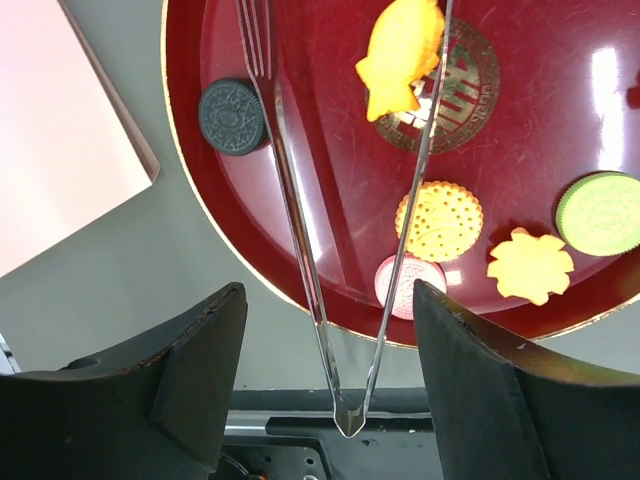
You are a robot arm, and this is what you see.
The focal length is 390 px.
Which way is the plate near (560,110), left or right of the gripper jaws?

Right

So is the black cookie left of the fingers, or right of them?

Left

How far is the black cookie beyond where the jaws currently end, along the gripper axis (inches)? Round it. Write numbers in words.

Five inches

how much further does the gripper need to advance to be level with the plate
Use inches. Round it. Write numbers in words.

Four inches

